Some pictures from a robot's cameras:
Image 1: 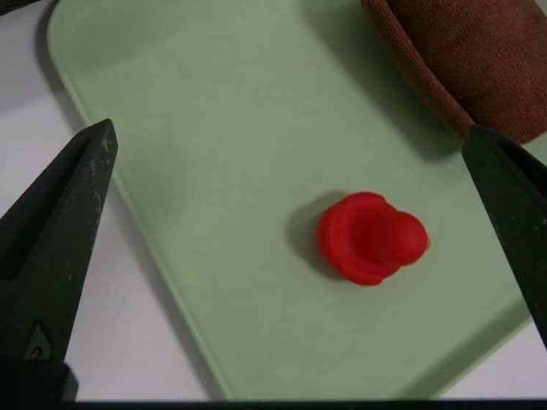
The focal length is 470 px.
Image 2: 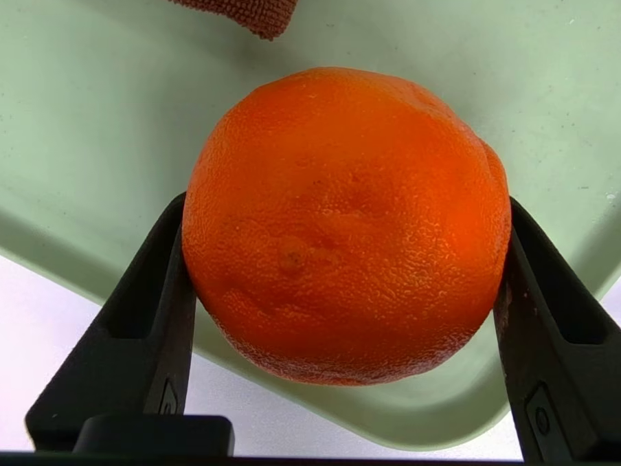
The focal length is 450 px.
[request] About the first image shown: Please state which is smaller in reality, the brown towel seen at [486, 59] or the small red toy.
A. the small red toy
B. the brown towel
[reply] A
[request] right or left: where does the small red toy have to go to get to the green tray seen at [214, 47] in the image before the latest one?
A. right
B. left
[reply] B
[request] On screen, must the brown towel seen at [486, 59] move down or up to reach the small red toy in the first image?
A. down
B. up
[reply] A
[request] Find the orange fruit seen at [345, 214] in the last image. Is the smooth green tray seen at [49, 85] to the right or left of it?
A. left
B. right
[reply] A
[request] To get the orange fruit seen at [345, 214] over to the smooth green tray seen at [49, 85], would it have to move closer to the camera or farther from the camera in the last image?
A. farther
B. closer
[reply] A
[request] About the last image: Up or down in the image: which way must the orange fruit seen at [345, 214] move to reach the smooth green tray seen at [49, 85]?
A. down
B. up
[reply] B
